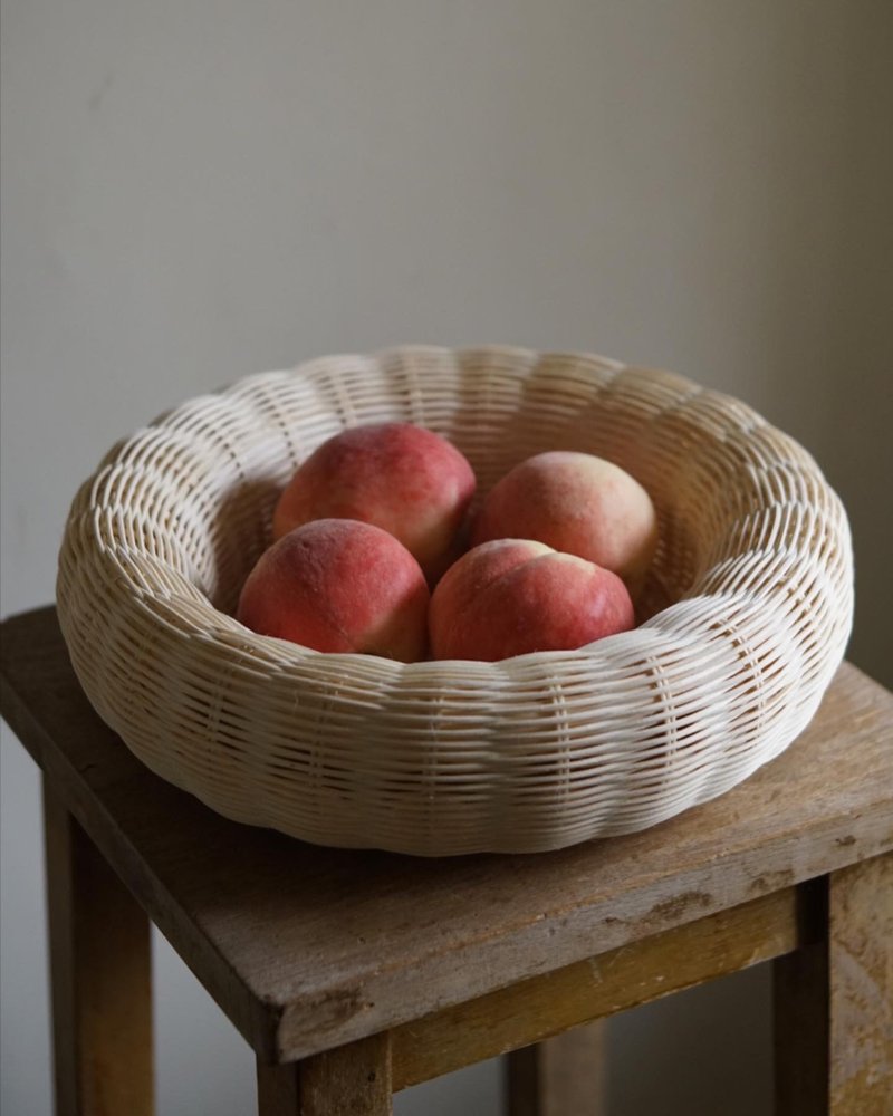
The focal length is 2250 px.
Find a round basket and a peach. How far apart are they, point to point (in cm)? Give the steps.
Round basket: pixel (459, 715), depth ≈ 81.0 cm
Peach: pixel (385, 488), depth ≈ 95.5 cm
Difference across the image ≈ 9.2 cm
Depth difference = 95.5 − 81.0 = 14.5 cm
Distance = √(difference across the image² + depth difference²) = √(9.2² + 14.5²) = 17.2 cm
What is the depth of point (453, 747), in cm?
80.8
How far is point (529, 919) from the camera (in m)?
0.829
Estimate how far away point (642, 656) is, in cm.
83.1
